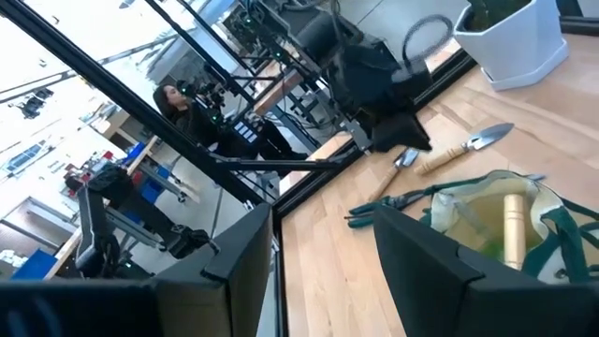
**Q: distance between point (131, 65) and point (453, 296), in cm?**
approx. 557.9 centimetres

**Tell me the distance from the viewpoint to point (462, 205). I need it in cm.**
approx. 31.5 centimetres

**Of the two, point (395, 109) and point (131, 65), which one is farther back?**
point (131, 65)

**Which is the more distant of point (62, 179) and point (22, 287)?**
point (62, 179)

